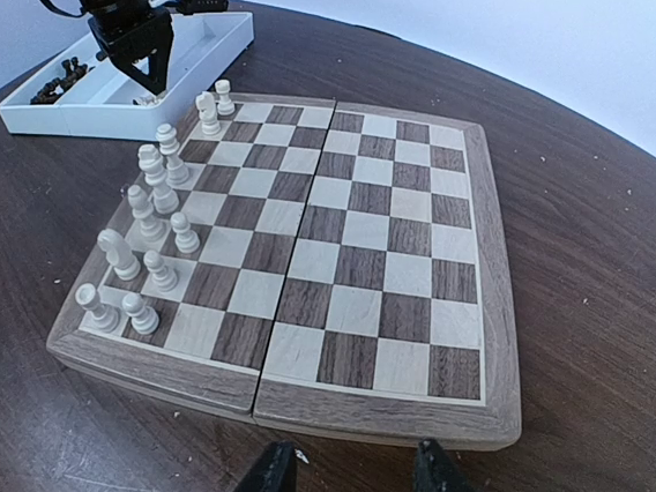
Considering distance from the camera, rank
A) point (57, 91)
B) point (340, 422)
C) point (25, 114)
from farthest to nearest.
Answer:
point (57, 91) > point (25, 114) > point (340, 422)

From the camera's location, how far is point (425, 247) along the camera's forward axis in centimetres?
25.2

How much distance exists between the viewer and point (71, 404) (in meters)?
0.199

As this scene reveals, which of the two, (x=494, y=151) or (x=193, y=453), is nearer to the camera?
(x=193, y=453)

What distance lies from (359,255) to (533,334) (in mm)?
132

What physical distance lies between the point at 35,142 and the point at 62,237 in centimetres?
19.3

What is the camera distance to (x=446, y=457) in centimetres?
7.7

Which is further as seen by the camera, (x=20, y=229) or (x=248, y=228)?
(x=20, y=229)

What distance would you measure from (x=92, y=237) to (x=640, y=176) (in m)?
0.578

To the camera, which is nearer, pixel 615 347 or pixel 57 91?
pixel 615 347

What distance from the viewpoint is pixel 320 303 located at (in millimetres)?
225

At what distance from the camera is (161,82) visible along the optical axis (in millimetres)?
375

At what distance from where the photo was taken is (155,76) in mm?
367

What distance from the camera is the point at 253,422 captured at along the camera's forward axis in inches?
7.75

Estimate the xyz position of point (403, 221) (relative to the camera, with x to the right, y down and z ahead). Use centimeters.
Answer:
(5.2, -1.7, 26.6)

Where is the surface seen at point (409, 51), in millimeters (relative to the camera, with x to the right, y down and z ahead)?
(114, -279, 506)

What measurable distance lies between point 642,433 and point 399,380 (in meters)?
0.189

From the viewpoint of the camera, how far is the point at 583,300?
0.256 meters

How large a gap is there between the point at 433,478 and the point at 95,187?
1.177ft

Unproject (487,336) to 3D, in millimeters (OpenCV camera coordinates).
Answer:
(94, 53, 213)

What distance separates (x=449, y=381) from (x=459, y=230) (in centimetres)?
11.1

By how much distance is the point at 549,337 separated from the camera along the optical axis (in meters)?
0.238

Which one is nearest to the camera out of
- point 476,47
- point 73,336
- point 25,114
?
point 73,336
